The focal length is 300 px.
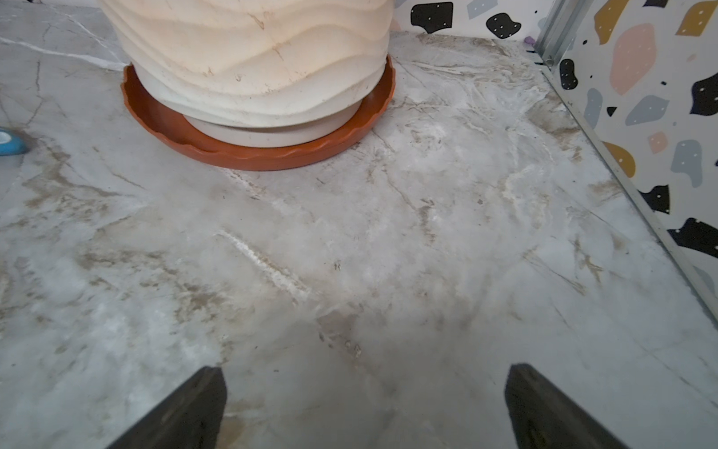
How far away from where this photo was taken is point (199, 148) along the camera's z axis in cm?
20.4

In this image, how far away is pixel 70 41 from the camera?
0.289 m

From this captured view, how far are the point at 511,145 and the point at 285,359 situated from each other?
0.232 m

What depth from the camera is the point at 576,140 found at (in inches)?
10.37

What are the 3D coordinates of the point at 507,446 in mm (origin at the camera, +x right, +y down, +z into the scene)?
(67, 92, 136)

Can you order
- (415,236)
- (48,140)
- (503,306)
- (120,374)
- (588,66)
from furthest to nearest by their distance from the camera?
(588,66) → (48,140) → (415,236) → (503,306) → (120,374)

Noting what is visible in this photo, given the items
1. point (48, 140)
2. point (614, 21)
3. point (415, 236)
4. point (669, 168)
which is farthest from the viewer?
point (614, 21)

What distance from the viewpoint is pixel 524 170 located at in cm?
23.5

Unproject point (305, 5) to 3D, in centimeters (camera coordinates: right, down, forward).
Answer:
(-2.7, -10.3, 14.6)

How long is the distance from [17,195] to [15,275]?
0.059 meters

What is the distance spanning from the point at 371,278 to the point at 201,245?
0.102m

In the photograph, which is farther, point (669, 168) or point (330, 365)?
point (669, 168)

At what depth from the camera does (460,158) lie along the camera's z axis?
0.775 feet

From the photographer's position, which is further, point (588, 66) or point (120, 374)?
point (588, 66)

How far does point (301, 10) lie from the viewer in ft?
0.482

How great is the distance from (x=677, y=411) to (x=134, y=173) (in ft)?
1.109

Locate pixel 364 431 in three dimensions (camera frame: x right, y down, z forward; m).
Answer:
(0.003, 0.085, 0.136)

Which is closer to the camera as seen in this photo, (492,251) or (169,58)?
(169,58)

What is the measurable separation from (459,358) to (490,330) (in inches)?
0.96

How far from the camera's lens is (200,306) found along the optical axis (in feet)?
0.528

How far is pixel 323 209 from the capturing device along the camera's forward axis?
201 millimetres

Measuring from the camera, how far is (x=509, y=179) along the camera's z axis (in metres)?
0.228

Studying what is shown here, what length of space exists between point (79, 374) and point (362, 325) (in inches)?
5.14
